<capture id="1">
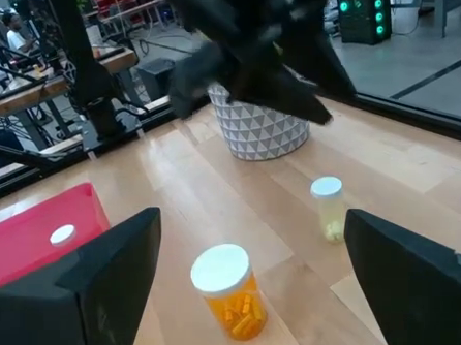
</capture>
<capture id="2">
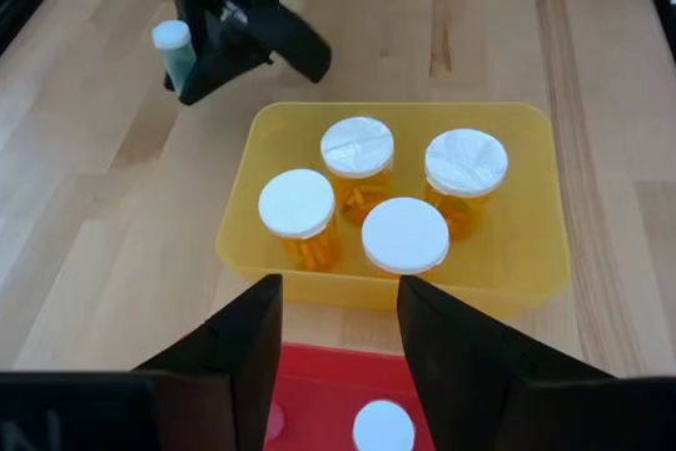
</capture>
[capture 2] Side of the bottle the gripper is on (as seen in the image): right
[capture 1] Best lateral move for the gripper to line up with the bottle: right.
